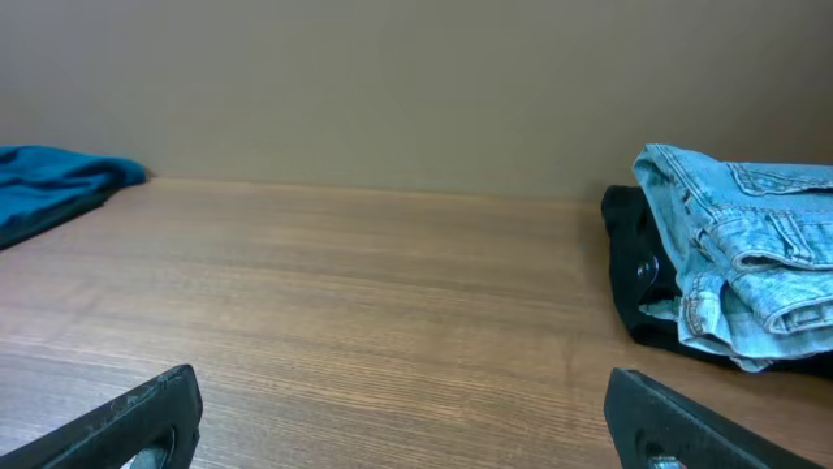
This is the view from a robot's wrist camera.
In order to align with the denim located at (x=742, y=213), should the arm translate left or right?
right
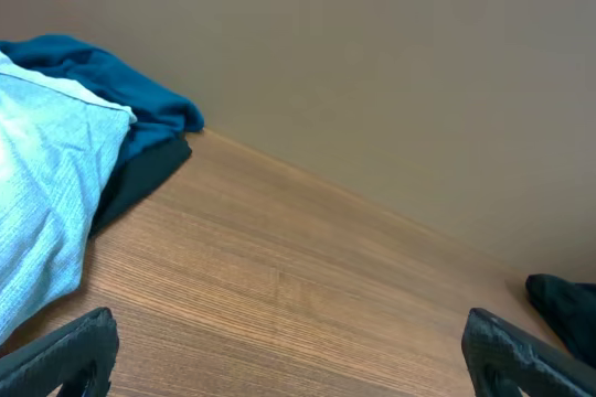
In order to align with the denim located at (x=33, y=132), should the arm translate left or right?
left
